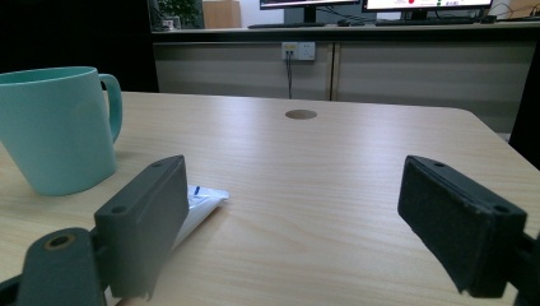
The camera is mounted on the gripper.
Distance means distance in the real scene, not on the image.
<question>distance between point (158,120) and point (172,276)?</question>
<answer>Roughly 31.1 cm.</answer>
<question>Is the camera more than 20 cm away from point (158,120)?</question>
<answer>Yes.</answer>
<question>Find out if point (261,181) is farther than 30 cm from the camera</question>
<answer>No.</answer>
